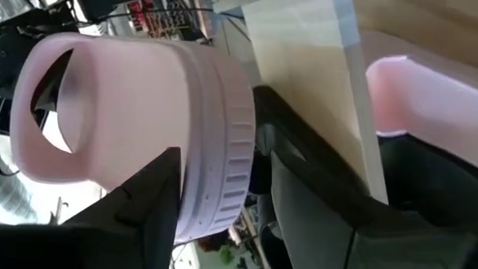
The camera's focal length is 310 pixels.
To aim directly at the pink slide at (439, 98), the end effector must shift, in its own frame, down.
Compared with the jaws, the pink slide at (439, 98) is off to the right.
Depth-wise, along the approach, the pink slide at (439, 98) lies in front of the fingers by 17.8 cm.
